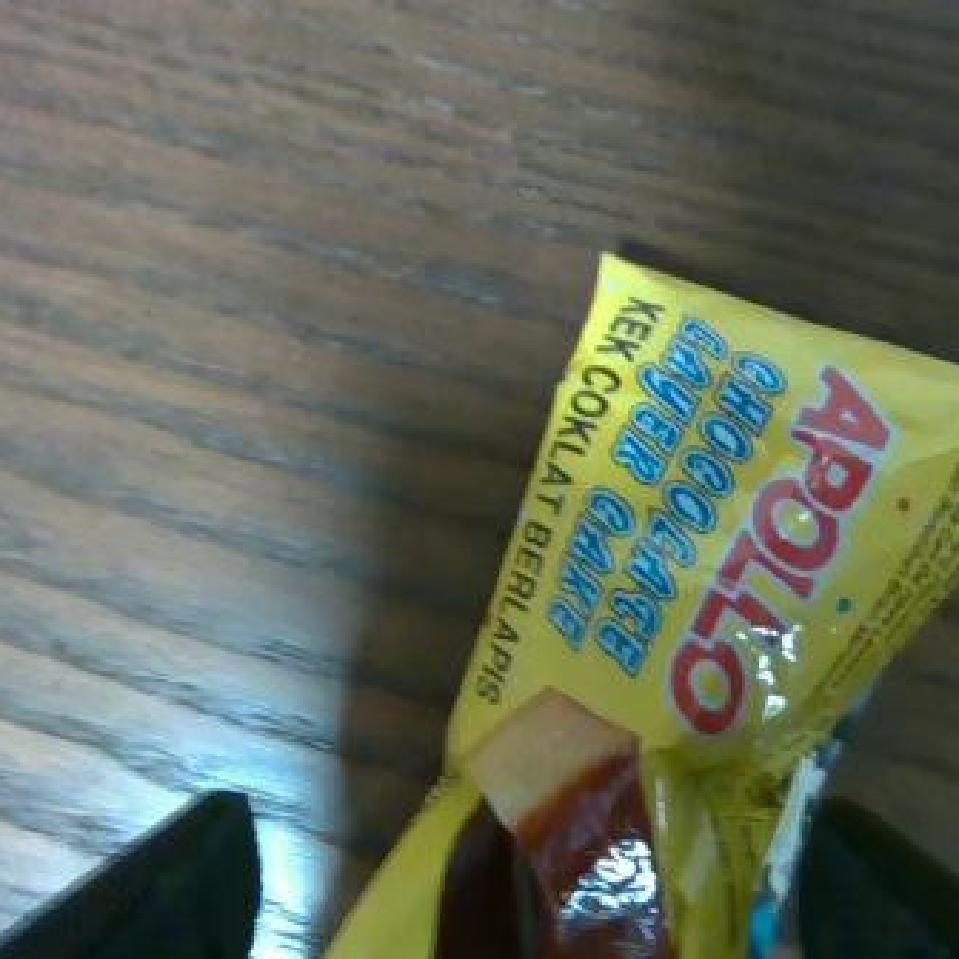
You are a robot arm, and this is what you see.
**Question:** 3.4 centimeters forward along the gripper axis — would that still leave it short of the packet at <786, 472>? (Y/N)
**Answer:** N.

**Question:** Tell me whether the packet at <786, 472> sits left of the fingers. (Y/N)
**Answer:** N.

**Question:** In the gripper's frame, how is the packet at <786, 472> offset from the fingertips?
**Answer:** 2.7 centimeters to the right, then 3.5 centimeters up, then 1.5 centimeters forward.

